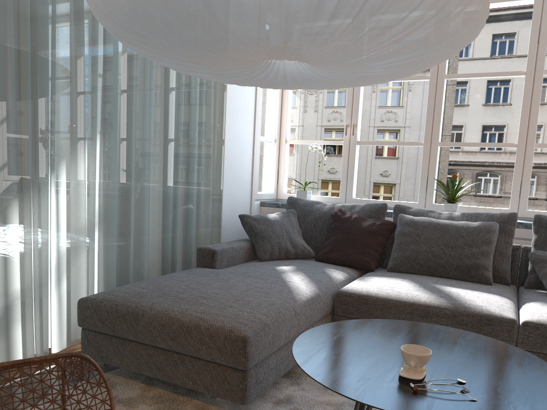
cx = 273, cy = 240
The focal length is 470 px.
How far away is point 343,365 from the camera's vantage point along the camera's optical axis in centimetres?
145

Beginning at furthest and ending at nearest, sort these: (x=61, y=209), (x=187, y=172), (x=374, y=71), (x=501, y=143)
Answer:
(x=501, y=143) > (x=187, y=172) > (x=61, y=209) > (x=374, y=71)

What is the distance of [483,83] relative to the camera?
5347 cm

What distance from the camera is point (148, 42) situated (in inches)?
65.8

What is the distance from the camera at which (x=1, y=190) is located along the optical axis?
210cm

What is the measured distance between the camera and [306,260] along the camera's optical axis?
3467 mm

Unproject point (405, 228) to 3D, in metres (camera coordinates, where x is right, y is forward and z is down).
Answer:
(0.91, 3.25, -0.08)

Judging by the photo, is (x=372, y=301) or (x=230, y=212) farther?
(x=230, y=212)

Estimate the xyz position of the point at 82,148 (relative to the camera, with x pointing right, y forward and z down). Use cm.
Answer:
(-100, 246, -48)

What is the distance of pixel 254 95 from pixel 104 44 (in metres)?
1.63

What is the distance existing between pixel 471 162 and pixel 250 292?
58.1 m

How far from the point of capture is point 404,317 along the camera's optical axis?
256 cm

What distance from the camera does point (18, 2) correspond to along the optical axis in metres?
2.08

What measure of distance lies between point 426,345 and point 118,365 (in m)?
1.41

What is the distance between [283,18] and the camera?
1.35 metres

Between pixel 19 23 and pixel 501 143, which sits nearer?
pixel 19 23

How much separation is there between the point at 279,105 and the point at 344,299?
233 cm

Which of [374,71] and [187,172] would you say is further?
[187,172]

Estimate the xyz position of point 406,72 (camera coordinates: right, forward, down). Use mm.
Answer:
(529, 1882, -668)

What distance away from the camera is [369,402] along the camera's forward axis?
1213mm

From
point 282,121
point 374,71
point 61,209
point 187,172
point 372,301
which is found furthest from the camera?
point 282,121

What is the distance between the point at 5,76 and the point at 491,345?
7.45 feet

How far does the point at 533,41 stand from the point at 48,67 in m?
3.28
